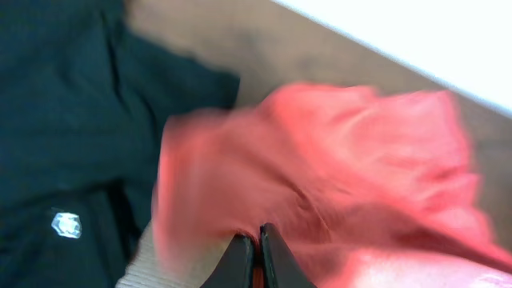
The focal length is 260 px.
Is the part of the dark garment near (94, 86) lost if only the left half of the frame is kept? No.
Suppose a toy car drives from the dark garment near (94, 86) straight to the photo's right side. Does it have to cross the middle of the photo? Yes.
